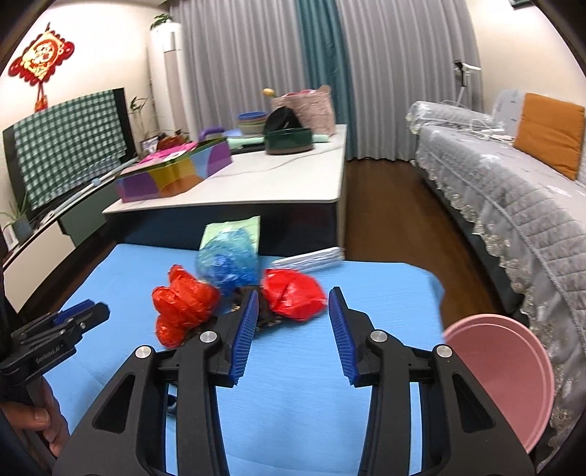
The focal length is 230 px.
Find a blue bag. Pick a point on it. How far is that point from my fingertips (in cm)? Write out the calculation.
Where the fingertips would meet: pixel (294, 302), depth ≈ 12.9 cm
Blue bag: pixel (227, 264), depth ≈ 25.8 cm
Forward = object depth - fingertip depth = 25.8 - 12.9 = 12.9 cm
Right of the fingertips ≈ -7.8 cm
Down from the fingertips ≈ -0.9 cm
Distance = sqrt(forward^2 + right^2 + down^2) = sqrt(12.9^2 + (-7.8)^2 + (-0.9)^2) = 15.1 cm
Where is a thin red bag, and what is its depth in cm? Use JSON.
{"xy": [293, 297], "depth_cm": 25.2}
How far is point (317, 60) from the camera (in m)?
1.496
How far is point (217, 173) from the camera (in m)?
0.496
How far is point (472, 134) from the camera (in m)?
0.935
